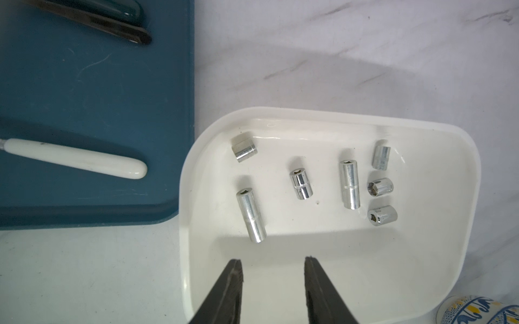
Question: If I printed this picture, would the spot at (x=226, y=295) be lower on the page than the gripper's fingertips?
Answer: yes

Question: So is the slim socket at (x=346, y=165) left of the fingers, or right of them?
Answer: right

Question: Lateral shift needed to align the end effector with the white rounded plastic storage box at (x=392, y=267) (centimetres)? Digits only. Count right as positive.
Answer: 13.9

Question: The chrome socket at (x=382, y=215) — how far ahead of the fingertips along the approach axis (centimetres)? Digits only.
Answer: 9.1

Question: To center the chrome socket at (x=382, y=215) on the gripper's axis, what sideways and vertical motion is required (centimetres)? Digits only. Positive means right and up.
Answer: 12.8, -5.2

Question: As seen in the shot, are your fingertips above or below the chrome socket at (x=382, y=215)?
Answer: below

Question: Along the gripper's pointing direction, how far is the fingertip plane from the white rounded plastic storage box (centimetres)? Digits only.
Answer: 6.8

